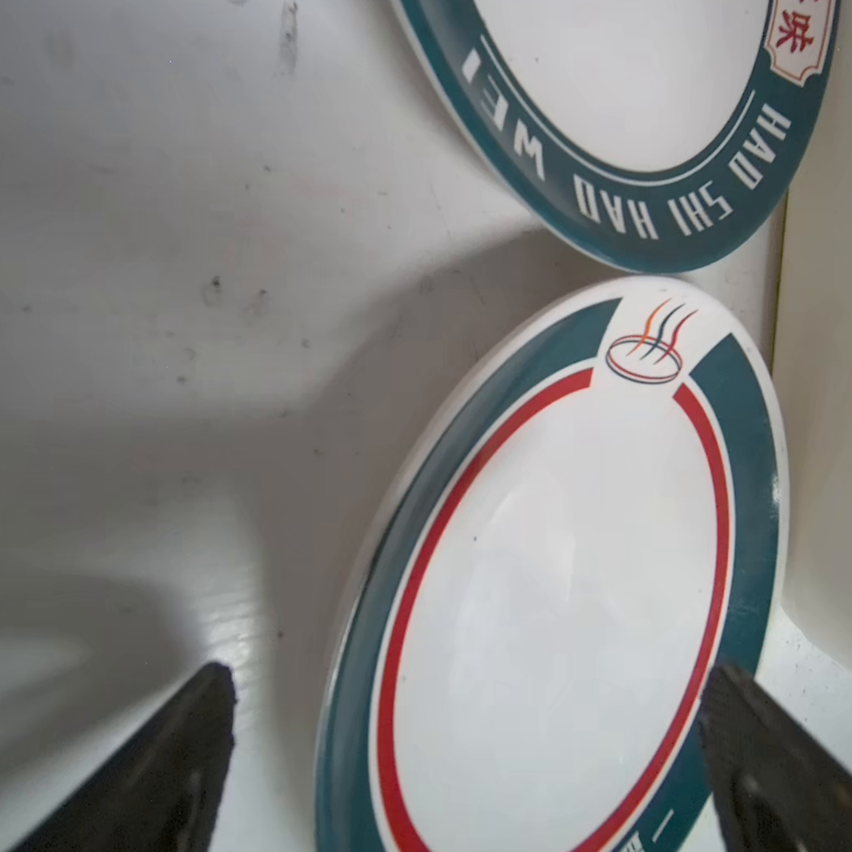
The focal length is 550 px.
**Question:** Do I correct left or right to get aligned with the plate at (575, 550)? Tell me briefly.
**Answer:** To line up with the plate at (575, 550), the gripper must shift right.

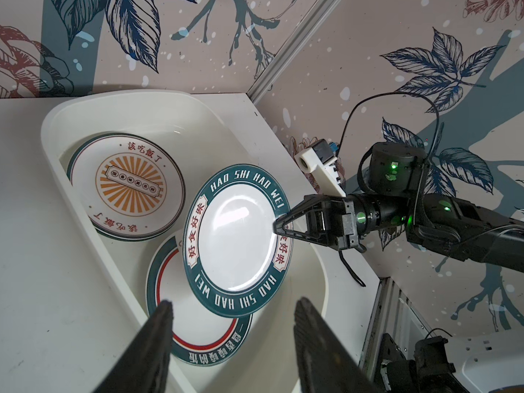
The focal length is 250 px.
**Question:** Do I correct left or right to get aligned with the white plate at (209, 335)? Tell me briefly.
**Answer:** To line up with the white plate at (209, 335), the gripper must shift left.

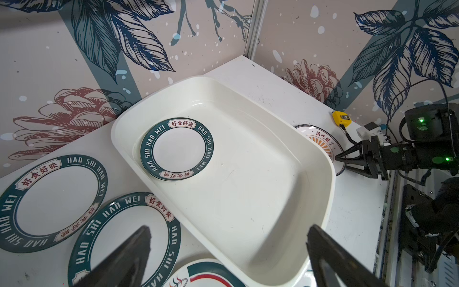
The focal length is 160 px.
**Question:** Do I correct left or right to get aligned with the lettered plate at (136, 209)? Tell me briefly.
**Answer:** To line up with the lettered plate at (136, 209), the gripper must shift left.

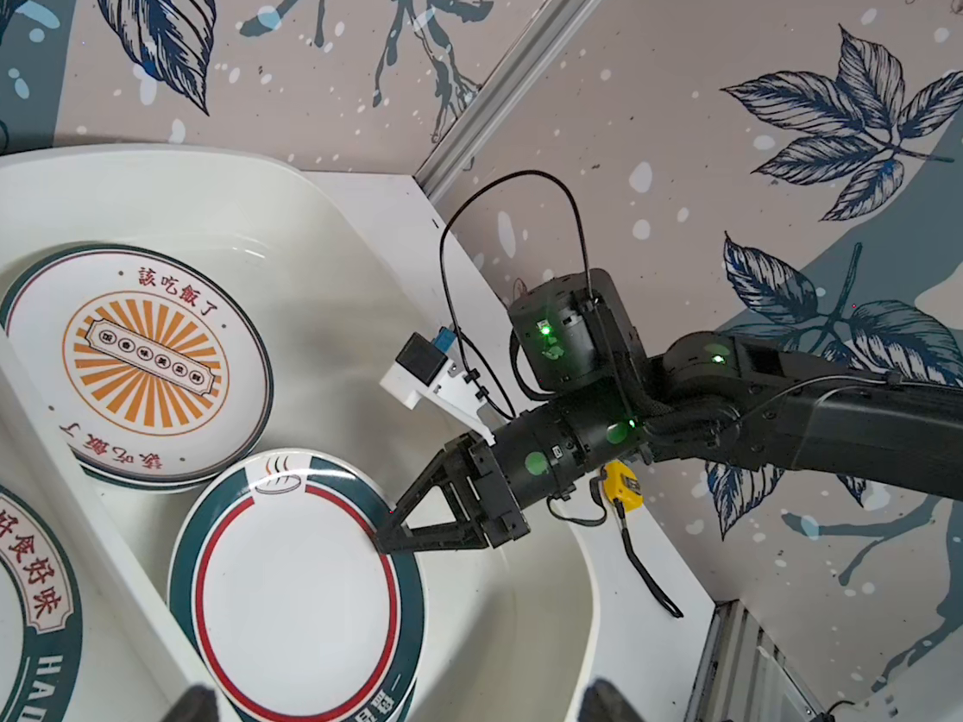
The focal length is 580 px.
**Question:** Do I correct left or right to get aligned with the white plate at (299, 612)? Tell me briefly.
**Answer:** To line up with the white plate at (299, 612), the gripper must shift left.

